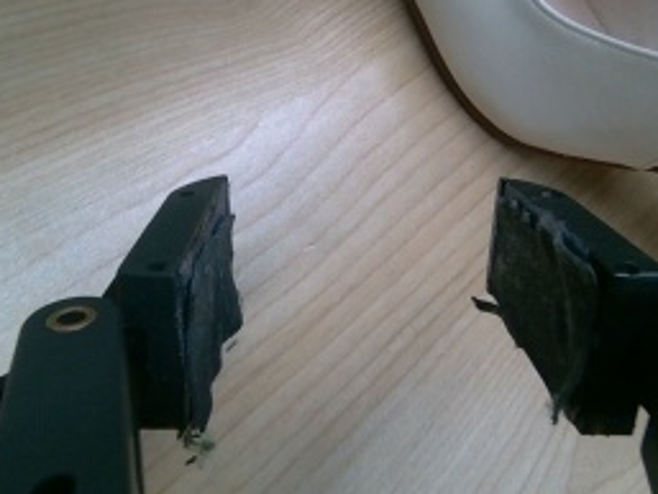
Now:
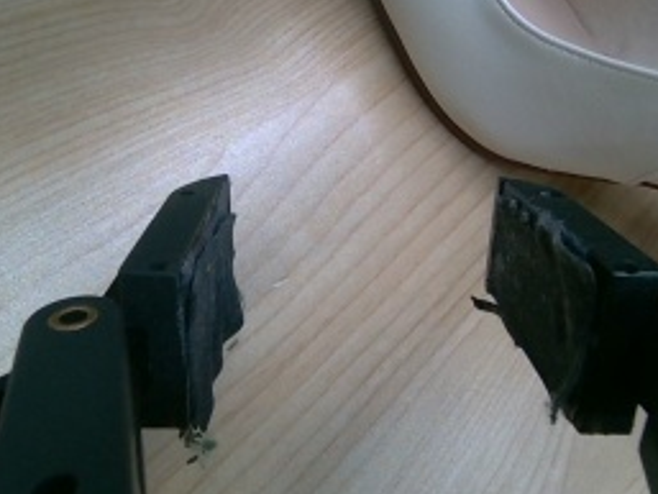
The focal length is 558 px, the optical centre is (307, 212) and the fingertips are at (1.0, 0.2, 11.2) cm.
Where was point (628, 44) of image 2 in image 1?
[644, 40]
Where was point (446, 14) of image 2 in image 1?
[473, 1]
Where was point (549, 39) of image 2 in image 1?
[572, 26]
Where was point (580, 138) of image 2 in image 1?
[598, 123]
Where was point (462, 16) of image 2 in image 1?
[488, 3]
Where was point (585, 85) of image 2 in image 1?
[604, 70]
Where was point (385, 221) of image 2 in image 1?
[408, 196]
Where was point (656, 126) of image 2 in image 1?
out of view
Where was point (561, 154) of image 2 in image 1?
[579, 139]
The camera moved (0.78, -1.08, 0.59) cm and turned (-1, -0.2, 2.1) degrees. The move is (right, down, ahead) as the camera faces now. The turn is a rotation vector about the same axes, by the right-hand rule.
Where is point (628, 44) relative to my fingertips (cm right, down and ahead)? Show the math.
Match in image 1: (644, 40)
Lens distortion: small
Corrected for the turn = (644, 40) rotated by (1, 0.2, -2.1) degrees = (642, 17)
Shift in y = 17 - 44 = -27 px
Pixels from centre = 17 - 212 = -195 px
Depth = (focal length * move down - pixels from centre * move ahead) / shift = (558 * (-1.08) - (-195) * 0.59) / (-27) = (-602.64 - (-115.05)) / (-27) = -487.59 / (-27) = 18.1 cm
Right of the camera = (x - centre x) * depth / focal length = (628 - 307) * 18.1 / 558 = 10.4 cm
Down from the camera = (y - centre y) * depth / focal length = (44 - 212) * 18.1 / 558 = -5.4 cm
From the fingertips = (right, down, depth) - fingertips = (10.4, -5.4, 18.1) - (1.0, 0.2, 11.2) = (9.4, -5.6, 6.9) cm
Between the fingers? no
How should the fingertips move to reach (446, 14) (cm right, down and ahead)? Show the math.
Match in image 1: (473, 1)
Lens distortion: small
Corrected for the turn = (473, 1) rotated by (1, 0.2, -2.1) degrees = (468, -16)
Shift in y = -16 - 14 = -30 px
Pixels from centre = -16 - 212 = -228 px
Depth = (focal length * move down - pixels from centre * move ahead) / shift = (558 * (-1.08) - (-228) * 0.59) / (-30) = (-602.64 - (-134.52)) / (-30) = -468.12 / (-30) = 15.6 cm
Right of the camera = (x - centre x) * depth / focal length = (446 - 307) * 15.6 / 558 = 3.9 cm
Down from the camera = (y - centre y) * depth / focal length = (14 - 212) * 15.6 / 558 = -5.5 cm
From the fingertips = (right, down, depth) - fingertips = (3.9, -5.5, 15.6) - (1.0, 0.2, 11.2) = (2.9, -5.7, 4.4) cm
Between the fingers? no
